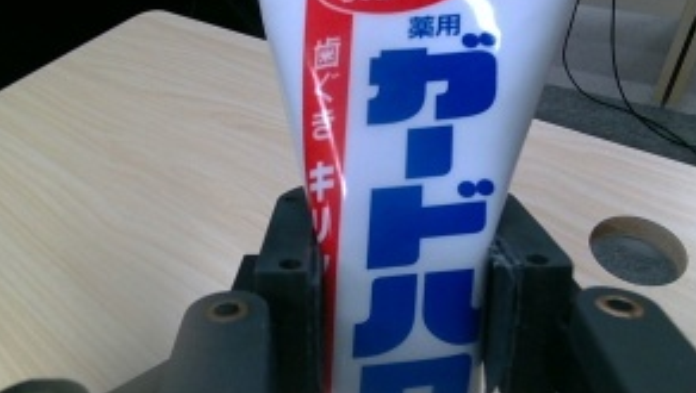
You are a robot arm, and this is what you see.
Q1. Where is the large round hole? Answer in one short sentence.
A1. The large round hole is in the table top, to the right of the gripper.

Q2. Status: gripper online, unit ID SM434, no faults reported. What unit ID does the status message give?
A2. SM434

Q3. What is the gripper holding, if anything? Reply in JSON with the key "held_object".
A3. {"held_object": "toothpaste tube"}

Q4. Tell me how far into the scene the spot at (13, 365) sits, measured from the camera. (Unit: cm) Round it. Don't use digits.
A4. twenty-eight centimetres

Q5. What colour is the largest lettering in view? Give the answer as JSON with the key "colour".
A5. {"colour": "blue"}

